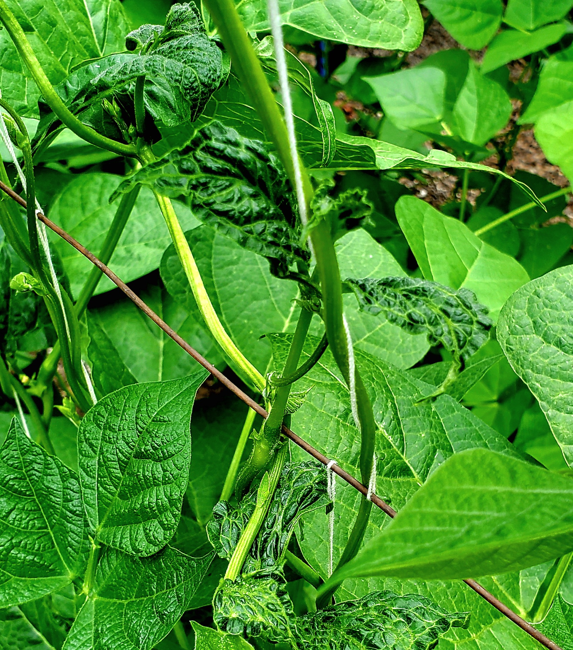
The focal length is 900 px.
How big is the yellow-green stem @ [202, 293] along its longest side? Use a full sentence.
Judging from the image, the yellow-green stem @ [202, 293] is about 93 millimeters long.
What size is the green stem @ [94, 279] along its longest edge? Use a full sentence.
In the real world, the longest dimension of the green stem @ [94, 279] is about 117 millimeters.
From this vantage point, how far off is the white twine @ [331, 513]? Use a full sentence.
The camera sees the white twine @ [331, 513] at a depth of 376 millimeters.
need width of the green stem @ [94, 279]
Use a full sentence.
The green stem @ [94, 279] is roughly 6 millimeters across.
